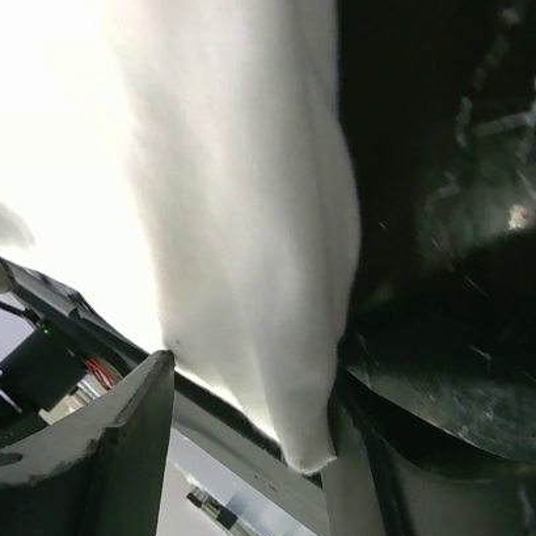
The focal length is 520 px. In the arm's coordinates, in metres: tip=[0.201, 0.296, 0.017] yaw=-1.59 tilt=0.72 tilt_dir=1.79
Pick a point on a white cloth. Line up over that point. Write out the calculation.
White cloth: at (133, 134)
Going straight down, the gripper lands at: (241, 363)
Error right in the picture ~ -0.027 m
Error up in the picture ~ 0.069 m
Picture right, in the arm's axes = (cos(yaw), sin(yaw)) = (cos(-1.59), sin(-1.59)) = (-0.019, -1.000)
Picture up, in the arm's axes = (-sin(yaw), cos(yaw)) = (1.000, -0.019)
Move = error right * picture right + error up * picture up = -0.027 * (-0.019, -1.000) + 0.069 * (1.000, -0.019) = (0.070, 0.026) m
Goal = tip + move = (0.201, 0.296) + (0.070, 0.026) = (0.271, 0.322) m
Distance to move = sqrt(0.070**2 + 0.026**2) = 0.075 m
Lined up before the move (within 0.02 m)? 0.075 >= 0.02, so no
